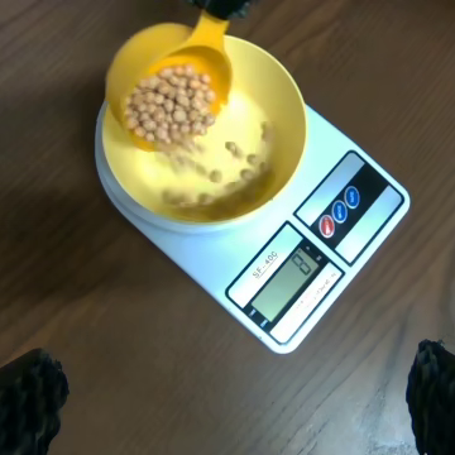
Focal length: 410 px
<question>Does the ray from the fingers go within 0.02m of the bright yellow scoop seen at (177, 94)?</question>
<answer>No.</answer>
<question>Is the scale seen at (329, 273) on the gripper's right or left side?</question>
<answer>Right!</answer>
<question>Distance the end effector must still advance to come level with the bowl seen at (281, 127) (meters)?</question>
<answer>0.201m more.</answer>
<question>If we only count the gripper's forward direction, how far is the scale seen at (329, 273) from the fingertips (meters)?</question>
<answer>Close to 0.175m.</answer>
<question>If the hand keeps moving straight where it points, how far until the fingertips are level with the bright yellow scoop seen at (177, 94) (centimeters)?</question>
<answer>That'd be 15.0cm.</answer>
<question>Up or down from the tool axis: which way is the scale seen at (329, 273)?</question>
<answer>Shift down.</answer>
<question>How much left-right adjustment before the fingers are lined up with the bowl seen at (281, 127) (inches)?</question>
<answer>Roughly 1.1in to the right.</answer>
